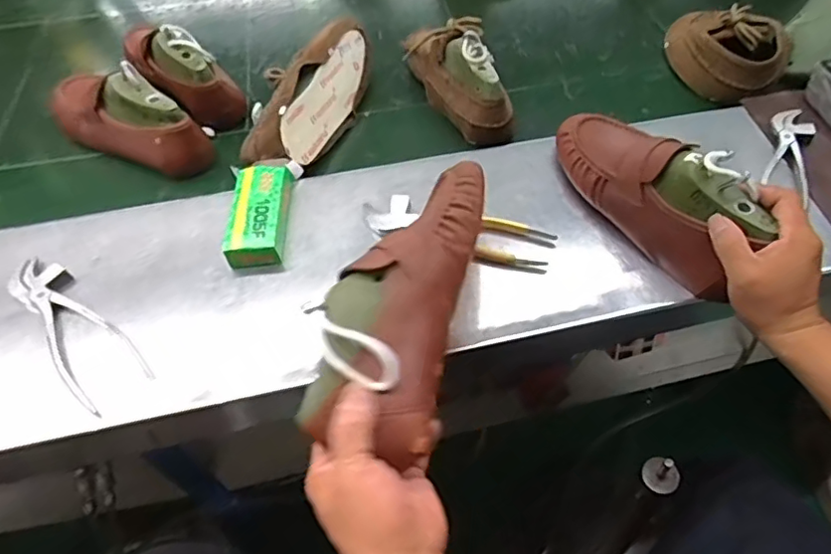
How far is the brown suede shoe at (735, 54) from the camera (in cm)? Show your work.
Edges: (663, 50), (791, 50)
Physical span across the view ≈ 17.4 cm
Span in pixels = 791 − 663 = 128 px
Focal length ≈ 580 px
Depth = focal length × physical span ÷ span in pixels = 580 × 17.4 ÷ 128 = 78.8 cm
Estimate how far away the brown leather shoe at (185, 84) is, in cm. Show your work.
Edges: (138, 26), (240, 125)
Physical span across the view ≈ 18.6 cm
Span in pixels = √((240 − 138)² + (125 − 26)²) = 142 px
Depth = focal length × physical span ÷ span in pixels = 580 × 18.6 ÷ 142 = 76.0 cm
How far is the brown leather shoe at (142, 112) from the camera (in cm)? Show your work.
Edges: (67, 76), (187, 177)
Physical span across the view ≈ 18.7 cm
Span in pixels = √((187 − 67)² + (177 − 76)²) = 157 px
Depth = focal length × physical span ÷ span in pixels = 580 × 18.7 ÷ 157 = 69.1 cm
